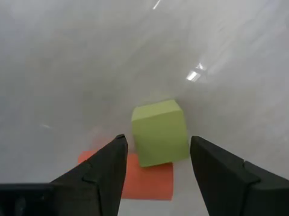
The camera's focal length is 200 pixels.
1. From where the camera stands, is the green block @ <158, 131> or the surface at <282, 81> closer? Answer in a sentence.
Between the green block @ <158, 131> and the surface at <282, 81>, the one more in the foreground is the green block @ <158, 131>.
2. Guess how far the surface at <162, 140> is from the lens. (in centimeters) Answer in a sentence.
The distance from the camera to the surface at <162, 140> is 10.1 centimeters.
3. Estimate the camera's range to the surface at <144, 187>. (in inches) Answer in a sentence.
The surface at <144, 187> lies at roughly 4.4 inches from the camera.
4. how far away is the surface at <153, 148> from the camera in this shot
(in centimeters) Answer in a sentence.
The surface at <153, 148> is at a depth of 10.1 centimeters.
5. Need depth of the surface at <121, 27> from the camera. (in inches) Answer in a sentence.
The depth of the surface at <121, 27> is 4.9 inches.
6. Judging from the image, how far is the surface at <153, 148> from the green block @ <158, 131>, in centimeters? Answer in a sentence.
The surface at <153, 148> and the green block @ <158, 131> are 0.9 centimeters apart.
